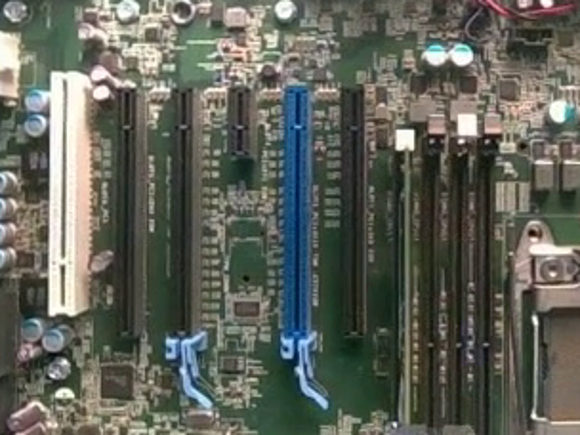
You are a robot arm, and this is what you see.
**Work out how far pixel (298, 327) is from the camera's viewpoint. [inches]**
It's 11.0 in away.

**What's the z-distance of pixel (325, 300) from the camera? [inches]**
The depth is 11.2 in.

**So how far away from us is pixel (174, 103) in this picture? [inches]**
About 11.0 in from the camera.

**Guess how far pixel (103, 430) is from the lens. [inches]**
I'd say 11.7 in.

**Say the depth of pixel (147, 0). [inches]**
11.3 in from the camera.

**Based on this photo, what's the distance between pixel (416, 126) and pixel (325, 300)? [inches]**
About 2.9 in apart.

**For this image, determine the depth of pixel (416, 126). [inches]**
I'd say 10.9 in.

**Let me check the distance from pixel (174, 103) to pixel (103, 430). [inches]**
Estimated: 4.9 in.

